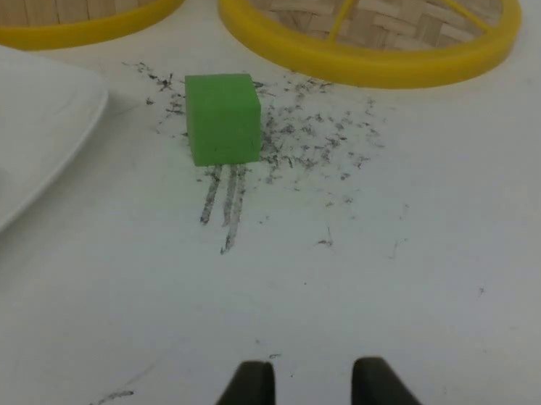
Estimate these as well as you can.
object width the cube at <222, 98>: 4 centimetres
